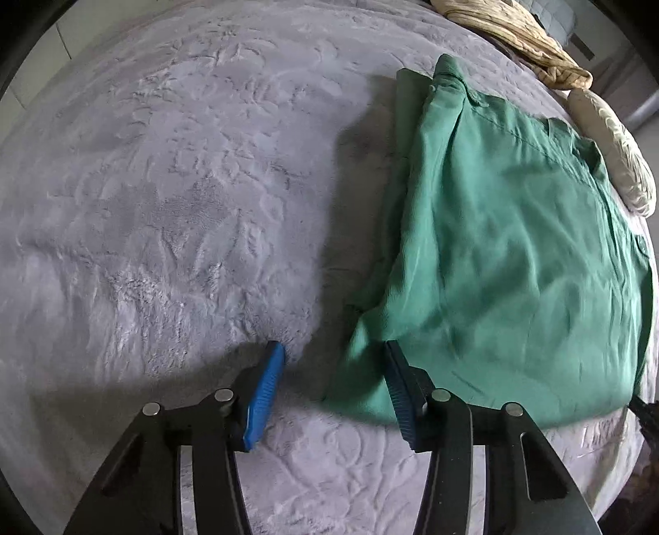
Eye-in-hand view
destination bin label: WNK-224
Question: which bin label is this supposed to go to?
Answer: it should go to WNK-224.

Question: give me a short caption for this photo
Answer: green fabric on a wrinkled, light-coloured cover, seen from above a gripper.

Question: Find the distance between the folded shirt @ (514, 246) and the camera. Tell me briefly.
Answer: The distance between the lens and the folded shirt @ (514, 246) is 0.138 m.

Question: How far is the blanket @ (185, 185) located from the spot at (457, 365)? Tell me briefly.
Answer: Going straight from the blanket @ (185, 185) to the spot at (457, 365) covers 0.188 m.

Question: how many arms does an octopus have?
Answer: an octopus has eight arms.

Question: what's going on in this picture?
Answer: a robot gripper with two dark jaws is held over a pale, crinkled bed-like surface with a green piece of clothing or cloth lying on it.

